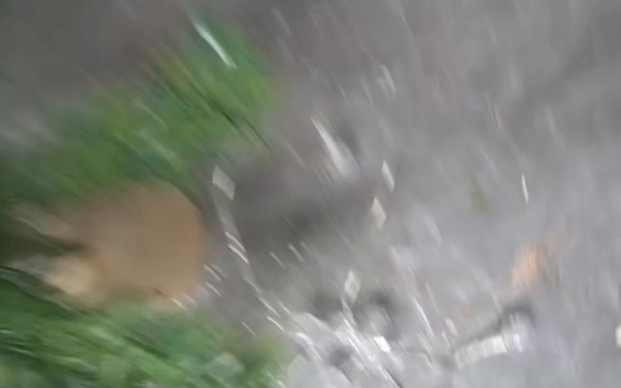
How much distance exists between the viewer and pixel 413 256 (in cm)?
23.6

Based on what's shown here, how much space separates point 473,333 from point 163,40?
0.26 m

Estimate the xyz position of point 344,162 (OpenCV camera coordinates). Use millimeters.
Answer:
(21, -15, 261)

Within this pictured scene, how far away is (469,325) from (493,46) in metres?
0.14

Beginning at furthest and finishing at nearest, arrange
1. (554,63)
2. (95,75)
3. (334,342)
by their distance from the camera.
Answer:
(95,75) > (334,342) > (554,63)

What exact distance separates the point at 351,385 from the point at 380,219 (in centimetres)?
9.0

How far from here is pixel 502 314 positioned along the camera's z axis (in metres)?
0.21

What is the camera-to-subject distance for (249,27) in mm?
299

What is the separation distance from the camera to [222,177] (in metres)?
0.30

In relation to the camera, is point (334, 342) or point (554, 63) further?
point (334, 342)

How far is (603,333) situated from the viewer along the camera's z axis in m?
0.19

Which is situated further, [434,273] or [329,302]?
[329,302]

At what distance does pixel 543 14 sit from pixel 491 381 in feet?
0.58

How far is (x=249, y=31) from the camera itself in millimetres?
299

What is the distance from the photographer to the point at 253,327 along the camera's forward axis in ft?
0.90

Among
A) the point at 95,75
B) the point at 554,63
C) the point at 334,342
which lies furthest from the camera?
the point at 95,75

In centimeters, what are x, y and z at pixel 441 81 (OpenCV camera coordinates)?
(7.1, -5.5, 24.2)

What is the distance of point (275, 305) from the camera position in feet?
0.89

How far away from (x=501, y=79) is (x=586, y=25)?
0.05m

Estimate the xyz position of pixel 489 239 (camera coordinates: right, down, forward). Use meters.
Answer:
(0.093, 0.022, 0.220)

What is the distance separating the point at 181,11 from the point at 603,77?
0.25 meters

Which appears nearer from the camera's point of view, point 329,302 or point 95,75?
point 329,302

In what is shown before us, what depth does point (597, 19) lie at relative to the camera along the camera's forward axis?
0.21 metres
